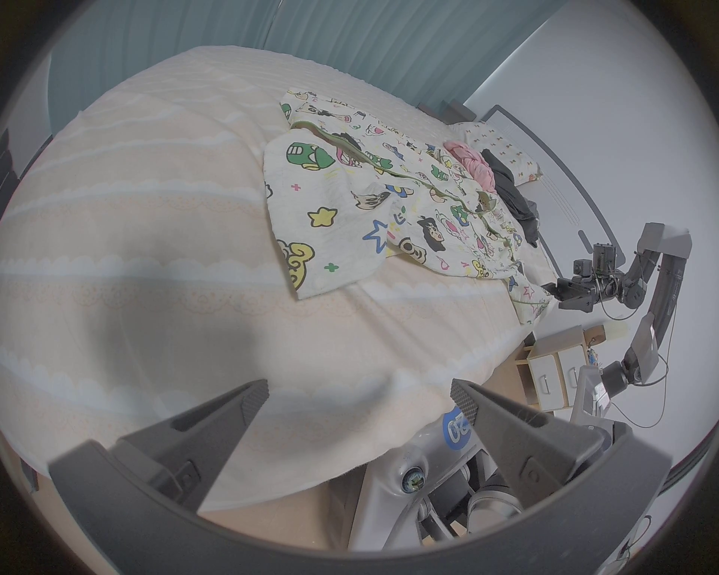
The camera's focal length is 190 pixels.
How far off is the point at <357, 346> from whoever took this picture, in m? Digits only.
0.13

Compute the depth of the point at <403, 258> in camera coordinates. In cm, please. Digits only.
19

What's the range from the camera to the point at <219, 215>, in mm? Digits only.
119

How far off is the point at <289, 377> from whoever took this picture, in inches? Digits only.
4

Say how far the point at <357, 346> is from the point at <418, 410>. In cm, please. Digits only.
7

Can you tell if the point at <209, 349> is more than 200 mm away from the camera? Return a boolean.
false

